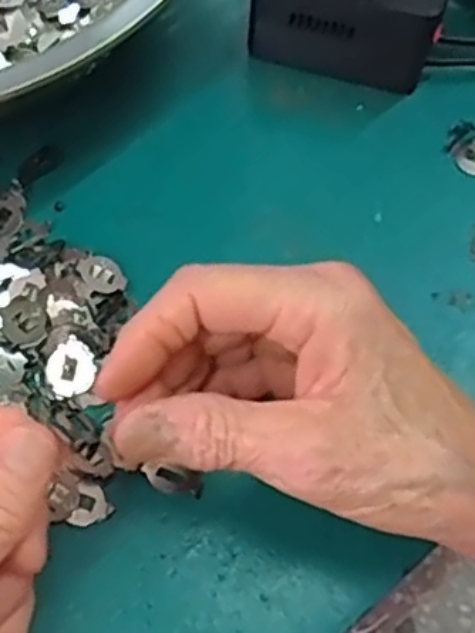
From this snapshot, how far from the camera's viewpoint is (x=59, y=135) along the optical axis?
0.36m

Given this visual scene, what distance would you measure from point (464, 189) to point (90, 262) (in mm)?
154

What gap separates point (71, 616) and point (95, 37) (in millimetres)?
207

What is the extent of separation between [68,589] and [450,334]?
16.7 centimetres

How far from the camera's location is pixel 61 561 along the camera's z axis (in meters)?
0.28

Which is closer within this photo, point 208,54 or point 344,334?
point 344,334

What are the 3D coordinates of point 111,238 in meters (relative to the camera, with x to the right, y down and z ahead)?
(-0.052, -0.032, 0.333)

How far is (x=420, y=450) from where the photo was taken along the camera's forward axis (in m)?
0.23

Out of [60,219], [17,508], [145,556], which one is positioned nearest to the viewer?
[17,508]

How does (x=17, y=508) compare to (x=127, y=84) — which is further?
(x=127, y=84)

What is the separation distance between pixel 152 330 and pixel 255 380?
60 mm

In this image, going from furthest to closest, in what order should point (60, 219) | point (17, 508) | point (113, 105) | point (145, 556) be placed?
point (113, 105)
point (60, 219)
point (145, 556)
point (17, 508)

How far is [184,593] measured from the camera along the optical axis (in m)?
0.27

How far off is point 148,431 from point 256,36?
0.661 ft

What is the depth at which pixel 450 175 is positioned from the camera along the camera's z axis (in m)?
0.35

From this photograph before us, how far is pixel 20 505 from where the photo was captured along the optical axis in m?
0.22

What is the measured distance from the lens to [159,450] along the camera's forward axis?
23.9cm

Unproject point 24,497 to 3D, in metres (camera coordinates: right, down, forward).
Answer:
(-0.058, 0.049, 0.218)

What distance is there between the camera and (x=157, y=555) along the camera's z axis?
279 mm

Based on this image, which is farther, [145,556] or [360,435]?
[145,556]

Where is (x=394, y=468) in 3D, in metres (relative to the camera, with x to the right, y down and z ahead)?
(0.041, 0.041, 0.228)

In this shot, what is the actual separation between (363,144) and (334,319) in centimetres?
14.7

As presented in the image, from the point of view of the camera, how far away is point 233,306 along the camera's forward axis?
23.5 centimetres
